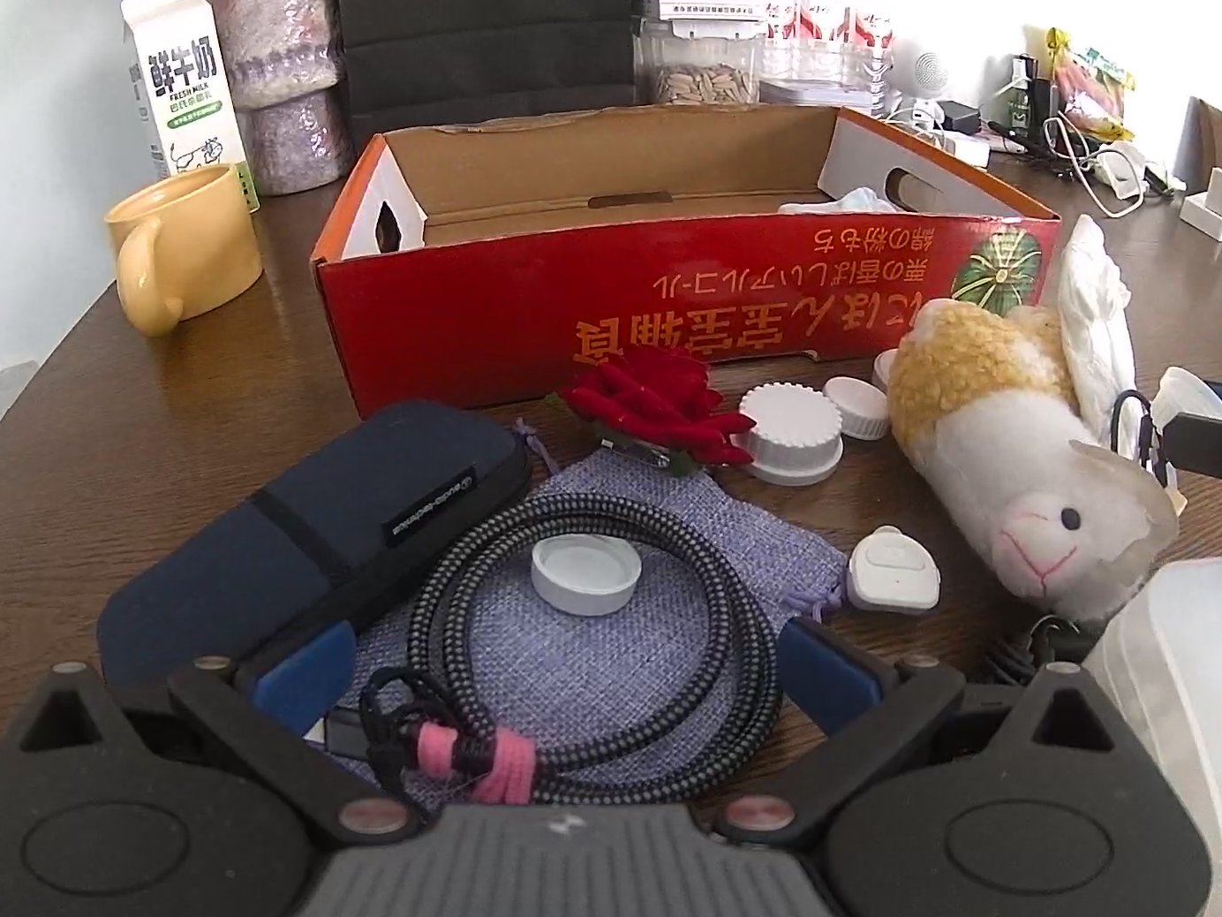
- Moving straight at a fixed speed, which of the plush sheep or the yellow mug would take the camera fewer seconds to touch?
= the plush sheep
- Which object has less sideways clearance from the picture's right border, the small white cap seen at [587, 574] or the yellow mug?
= the small white cap
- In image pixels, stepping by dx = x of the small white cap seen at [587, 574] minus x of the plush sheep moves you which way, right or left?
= left
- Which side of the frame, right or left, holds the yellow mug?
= left
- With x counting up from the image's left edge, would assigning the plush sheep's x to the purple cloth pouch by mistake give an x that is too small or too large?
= too large
